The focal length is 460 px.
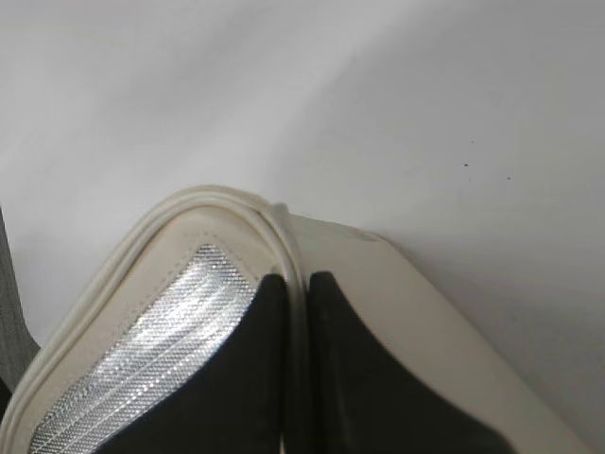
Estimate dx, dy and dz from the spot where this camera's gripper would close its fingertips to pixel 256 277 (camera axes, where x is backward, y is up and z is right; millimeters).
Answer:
(-13, 6, -13)

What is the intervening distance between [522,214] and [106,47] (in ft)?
1.134

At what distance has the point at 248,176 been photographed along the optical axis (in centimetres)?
28.6

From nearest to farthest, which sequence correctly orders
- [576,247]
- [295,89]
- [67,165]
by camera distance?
[576,247], [295,89], [67,165]

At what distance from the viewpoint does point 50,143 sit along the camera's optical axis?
1.329 ft

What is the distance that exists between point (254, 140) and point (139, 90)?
125 mm

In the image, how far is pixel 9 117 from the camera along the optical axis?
1.477 ft

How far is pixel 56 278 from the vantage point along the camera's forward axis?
0.366 meters

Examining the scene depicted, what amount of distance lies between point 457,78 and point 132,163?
234 mm

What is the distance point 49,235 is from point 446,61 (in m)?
0.329

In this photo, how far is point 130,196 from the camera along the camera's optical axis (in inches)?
13.32

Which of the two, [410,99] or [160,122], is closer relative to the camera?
[410,99]

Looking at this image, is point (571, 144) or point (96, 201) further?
point (96, 201)

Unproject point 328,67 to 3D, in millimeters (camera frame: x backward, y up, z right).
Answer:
(-271, 83, 14)

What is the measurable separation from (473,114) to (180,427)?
0.667ft

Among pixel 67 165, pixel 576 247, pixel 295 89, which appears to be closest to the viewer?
pixel 576 247

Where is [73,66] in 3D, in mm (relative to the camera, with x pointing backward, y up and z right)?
(-408, 125, -202)

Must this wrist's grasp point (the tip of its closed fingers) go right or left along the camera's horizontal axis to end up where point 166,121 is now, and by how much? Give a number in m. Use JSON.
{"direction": "left", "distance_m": 0.098}

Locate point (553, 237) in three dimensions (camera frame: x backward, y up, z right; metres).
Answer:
(-0.197, -0.012, 0.105)

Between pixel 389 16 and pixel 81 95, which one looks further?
pixel 81 95

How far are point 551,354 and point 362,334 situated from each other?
14.1 centimetres

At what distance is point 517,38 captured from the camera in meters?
0.219

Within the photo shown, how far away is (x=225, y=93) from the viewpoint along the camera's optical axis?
309mm

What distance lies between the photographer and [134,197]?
0.336 m

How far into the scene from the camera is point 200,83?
0.323m

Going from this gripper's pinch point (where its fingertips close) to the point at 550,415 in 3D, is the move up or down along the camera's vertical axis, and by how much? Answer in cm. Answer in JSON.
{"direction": "down", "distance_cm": 5.5}

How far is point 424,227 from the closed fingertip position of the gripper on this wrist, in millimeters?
121
